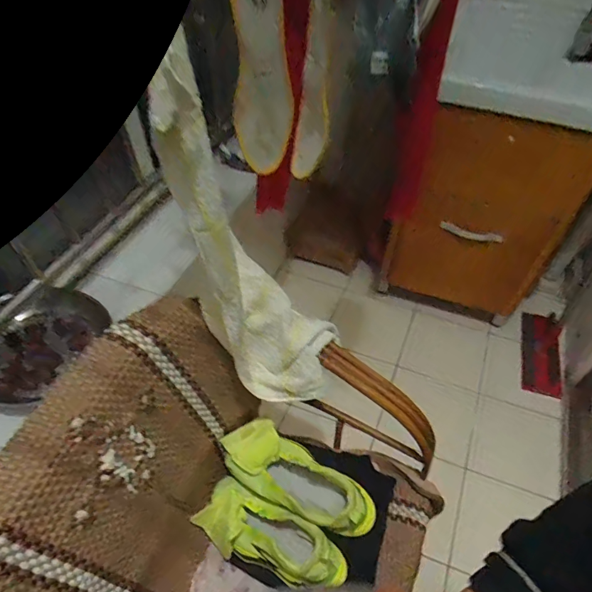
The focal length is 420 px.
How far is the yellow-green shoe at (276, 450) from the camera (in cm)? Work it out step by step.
Edges: (229, 433), (367, 533)
Actual size across the line of sight ≈ 30.8 cm
Apparent size = sqrt((367 - 229)^2 + (533 - 433)^2) = 170 px
Depth = focal length * actual size / apparent size = 420 * 30.8 / 170 = 76.1 cm
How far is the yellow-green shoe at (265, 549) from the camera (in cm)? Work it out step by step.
Edges: (206, 504), (343, 584)
Actual size across the line of sight ≈ 27.4 cm
Apparent size = sqrt((343 - 206)^2 + (584 - 504)^2) = 159 px
Depth = focal length * actual size / apparent size = 420 * 27.4 / 159 = 72.4 cm
